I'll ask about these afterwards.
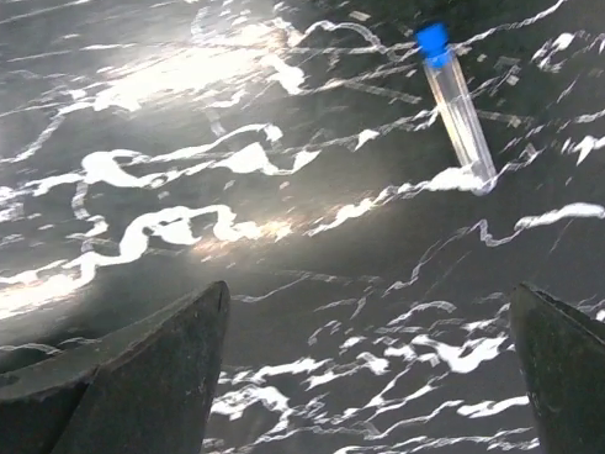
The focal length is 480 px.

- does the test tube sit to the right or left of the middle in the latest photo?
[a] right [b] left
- a
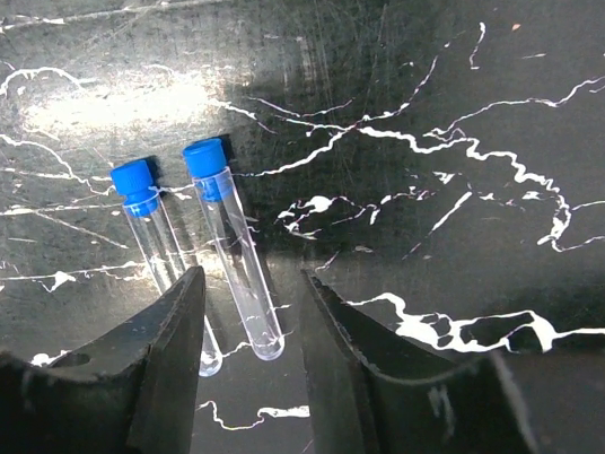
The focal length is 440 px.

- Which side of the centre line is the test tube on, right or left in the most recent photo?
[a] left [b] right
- a
